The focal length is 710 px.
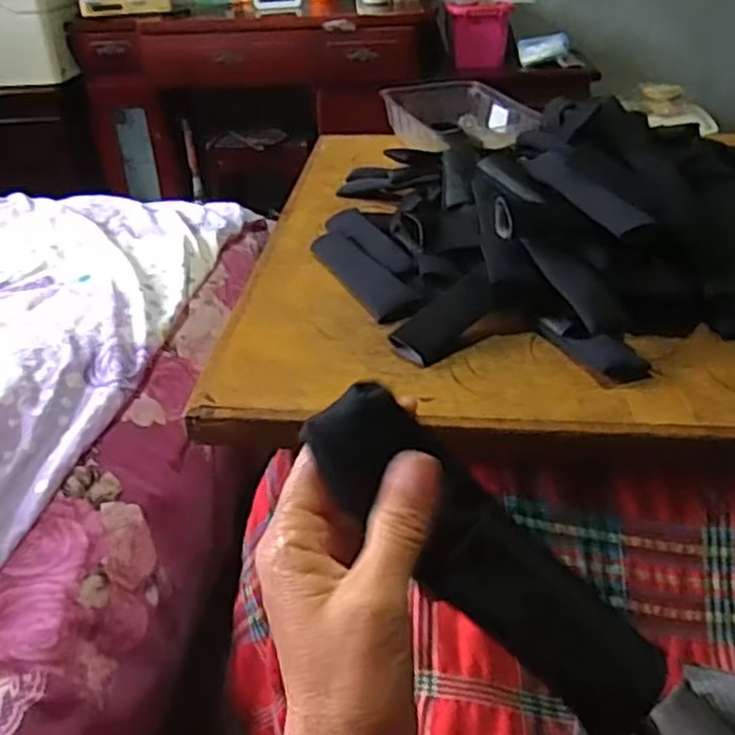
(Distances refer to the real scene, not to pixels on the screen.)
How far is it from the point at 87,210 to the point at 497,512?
1.144 meters

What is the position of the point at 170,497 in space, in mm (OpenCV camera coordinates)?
(-217, 142, 783)

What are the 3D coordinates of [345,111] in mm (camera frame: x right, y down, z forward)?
(-65, -737, 1986)

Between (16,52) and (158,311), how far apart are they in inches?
61.18

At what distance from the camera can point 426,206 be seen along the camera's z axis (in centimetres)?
77.1

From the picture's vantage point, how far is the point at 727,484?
0.564m

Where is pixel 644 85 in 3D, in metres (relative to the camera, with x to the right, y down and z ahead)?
(0.796, -0.814, 2.004)

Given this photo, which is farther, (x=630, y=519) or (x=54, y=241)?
(x=54, y=241)

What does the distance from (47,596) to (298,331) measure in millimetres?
313

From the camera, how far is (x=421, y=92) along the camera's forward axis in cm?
114.0

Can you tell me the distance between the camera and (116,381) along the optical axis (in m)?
0.814

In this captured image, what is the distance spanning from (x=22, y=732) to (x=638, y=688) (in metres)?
0.461

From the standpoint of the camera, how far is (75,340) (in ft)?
2.795

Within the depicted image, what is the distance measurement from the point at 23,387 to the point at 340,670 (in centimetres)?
63.6

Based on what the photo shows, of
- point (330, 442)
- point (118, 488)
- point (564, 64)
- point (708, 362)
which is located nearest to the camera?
point (330, 442)

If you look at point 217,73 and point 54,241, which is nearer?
point 54,241

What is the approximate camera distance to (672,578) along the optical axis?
0.556m

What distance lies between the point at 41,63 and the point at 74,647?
6.271ft

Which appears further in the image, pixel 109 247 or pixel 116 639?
pixel 109 247

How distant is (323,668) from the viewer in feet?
0.812

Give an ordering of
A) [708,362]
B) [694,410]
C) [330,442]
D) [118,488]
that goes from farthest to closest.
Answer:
[118,488] > [708,362] > [694,410] > [330,442]

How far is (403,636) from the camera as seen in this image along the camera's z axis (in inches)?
10.19

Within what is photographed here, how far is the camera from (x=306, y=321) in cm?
67.2
